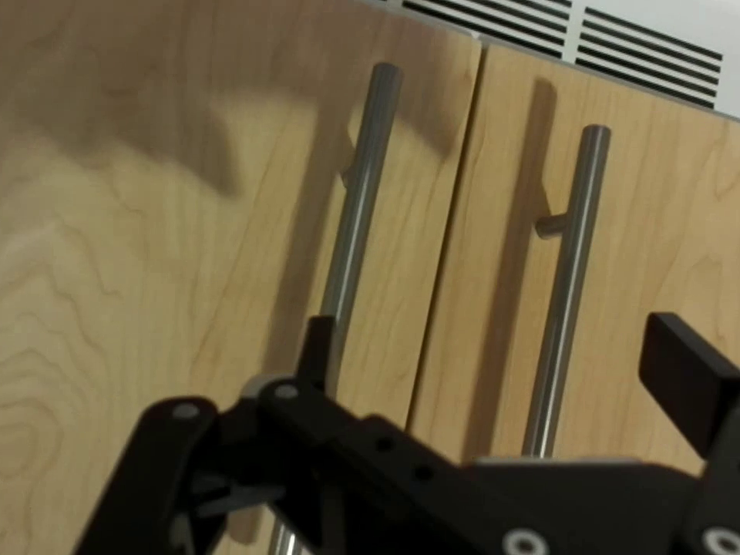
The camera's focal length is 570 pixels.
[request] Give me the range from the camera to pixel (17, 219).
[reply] 0.214 metres
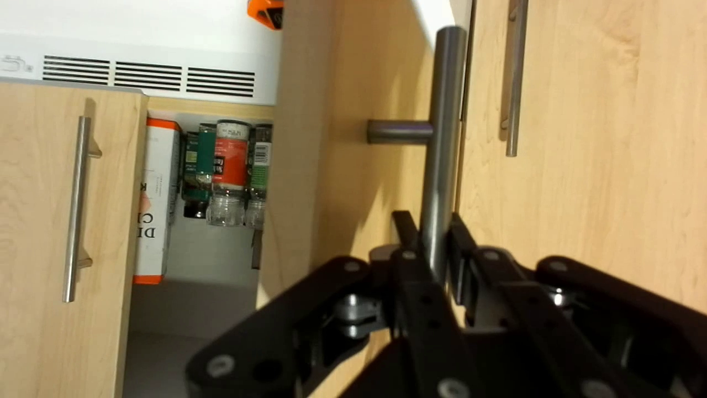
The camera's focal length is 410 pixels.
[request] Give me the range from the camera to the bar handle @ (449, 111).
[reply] 0.155 metres
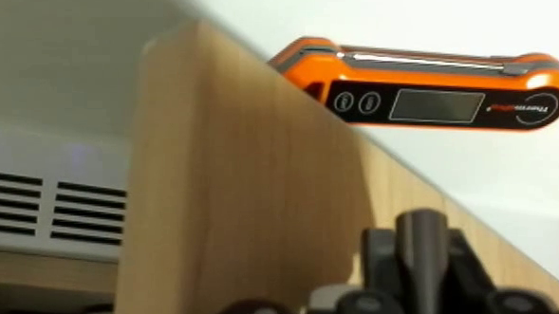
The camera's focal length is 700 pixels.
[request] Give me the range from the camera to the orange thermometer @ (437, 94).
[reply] 0.347 metres
